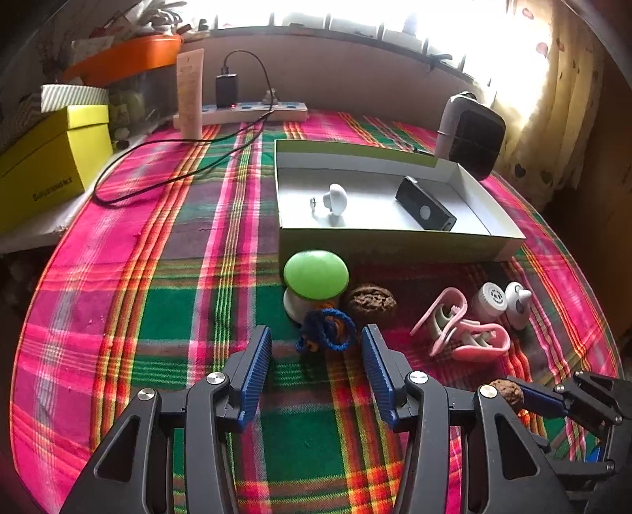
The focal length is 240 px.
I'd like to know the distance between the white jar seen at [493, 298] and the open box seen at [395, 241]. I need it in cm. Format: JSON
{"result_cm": 8.8}

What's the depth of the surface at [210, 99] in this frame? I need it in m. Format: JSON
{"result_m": 0.456}

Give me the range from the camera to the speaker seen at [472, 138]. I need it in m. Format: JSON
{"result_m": 0.275}

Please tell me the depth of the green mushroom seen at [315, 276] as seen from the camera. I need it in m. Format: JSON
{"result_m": 0.122}

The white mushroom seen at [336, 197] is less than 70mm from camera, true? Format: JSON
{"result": false}

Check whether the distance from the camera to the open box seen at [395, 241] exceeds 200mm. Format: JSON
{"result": false}

